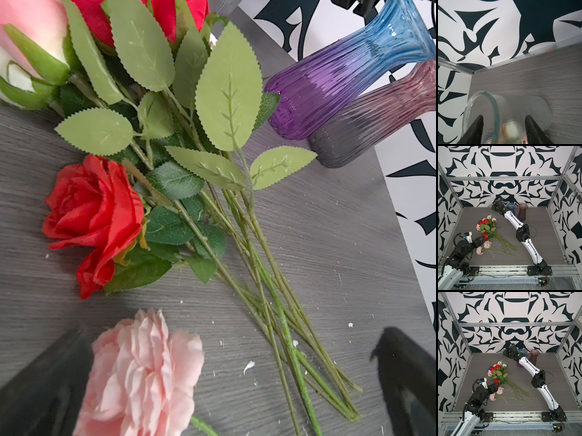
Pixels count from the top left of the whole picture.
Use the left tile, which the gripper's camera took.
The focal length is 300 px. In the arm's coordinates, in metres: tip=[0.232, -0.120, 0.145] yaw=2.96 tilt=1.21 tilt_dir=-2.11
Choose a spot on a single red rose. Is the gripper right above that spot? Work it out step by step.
Single red rose: pixel (94, 216)
Spot straight below the gripper: (66, 372)
Gap right in the image ≈ -0.022 m (measured parallel to the ground, though from here the point appears right of the landing spot)
Gap up in the image ≈ 0.069 m
Image right, in the arm's axes = (cos(yaw), sin(yaw)) = (cos(2.96), sin(2.96)) = (-0.984, 0.181)
Image up, in the arm's axes = (-sin(yaw), cos(yaw)) = (-0.181, -0.984)
Move = gap right × image right + gap up × image up = -0.022 × (-0.984, 0.181) + 0.069 × (-0.181, -0.984) = (0.009, -0.072) m
Goal = tip + move = (0.232, -0.120) + (0.009, -0.072) = (0.241, -0.192) m
Distance to move = √(0.009² + (-0.072)²) = 0.073 m
Lined up (within 0.02 m)? 0.073 ≥ 0.02, so no
